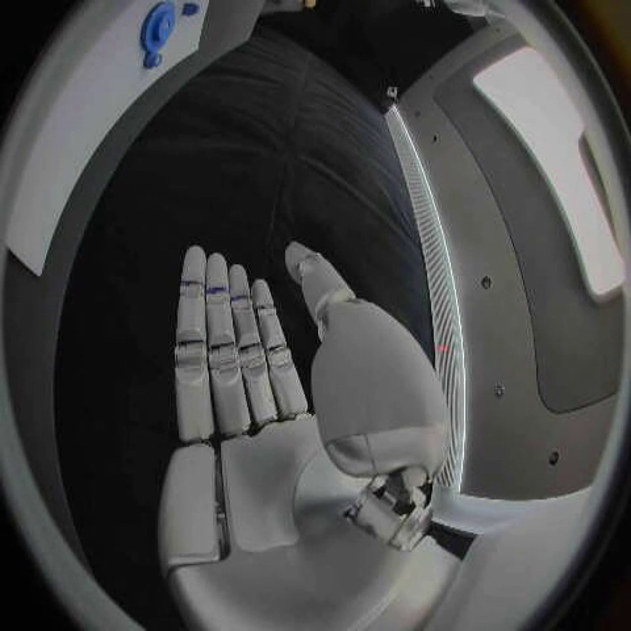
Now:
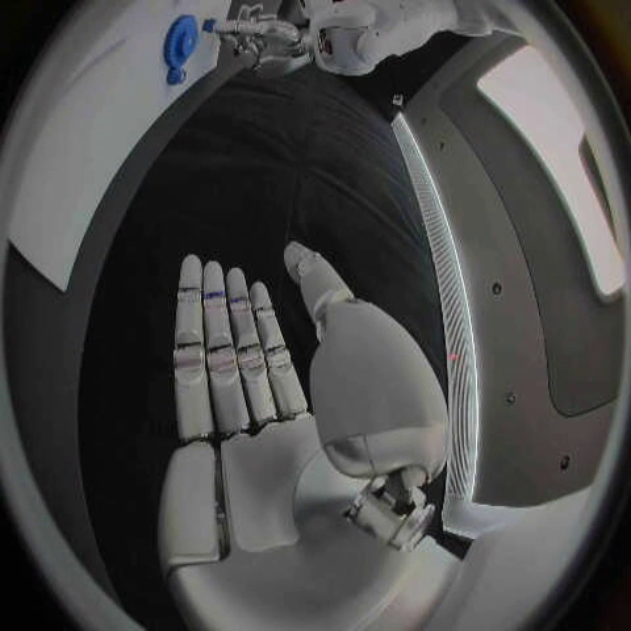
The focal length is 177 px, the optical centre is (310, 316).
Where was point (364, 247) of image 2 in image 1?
[352, 237]
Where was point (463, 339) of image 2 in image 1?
[451, 332]
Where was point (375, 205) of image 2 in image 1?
[364, 195]
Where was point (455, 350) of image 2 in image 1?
[443, 342]
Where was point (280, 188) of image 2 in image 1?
[267, 176]
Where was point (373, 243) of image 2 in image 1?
[362, 233]
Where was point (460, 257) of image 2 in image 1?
[450, 250]
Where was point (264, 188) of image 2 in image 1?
[250, 175]
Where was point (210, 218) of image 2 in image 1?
[194, 207]
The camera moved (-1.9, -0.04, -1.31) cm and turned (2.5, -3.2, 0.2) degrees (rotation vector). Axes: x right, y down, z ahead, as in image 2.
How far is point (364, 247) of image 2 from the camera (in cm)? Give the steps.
Match in image 1: (352, 237)
Lens distortion: too large to triangulate
Estimated depth ≈ 84.9 cm
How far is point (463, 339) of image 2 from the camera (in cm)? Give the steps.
Match in image 1: (451, 332)
Lens distortion: too large to triangulate
Estimated depth ≈ 102.0 cm
